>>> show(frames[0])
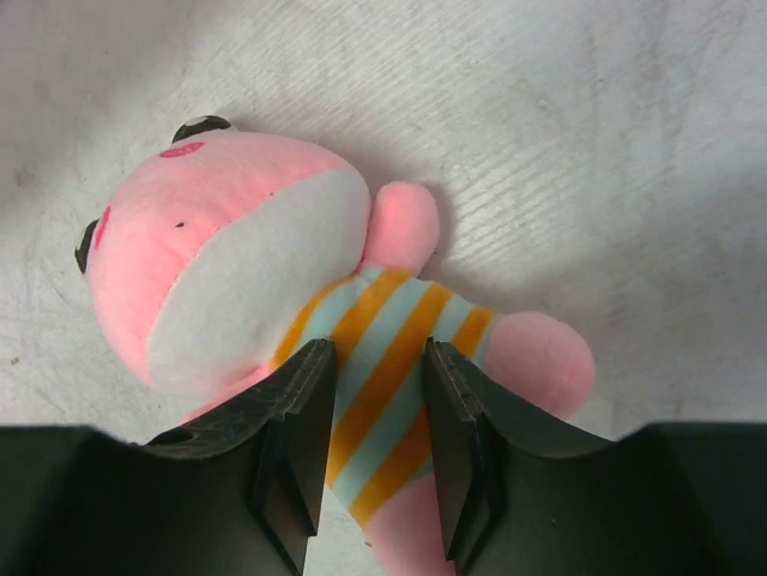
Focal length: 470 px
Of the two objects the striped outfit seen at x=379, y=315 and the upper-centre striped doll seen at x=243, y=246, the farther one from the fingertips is the upper-centre striped doll.
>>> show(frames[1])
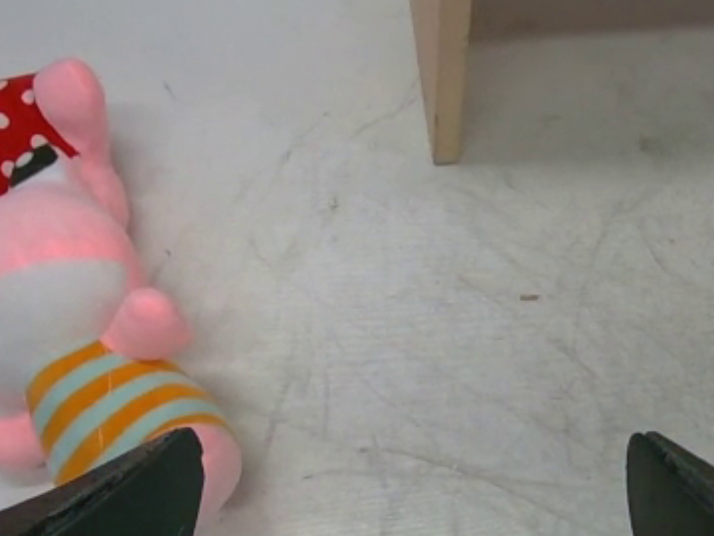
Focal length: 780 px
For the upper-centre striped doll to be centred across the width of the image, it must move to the right.
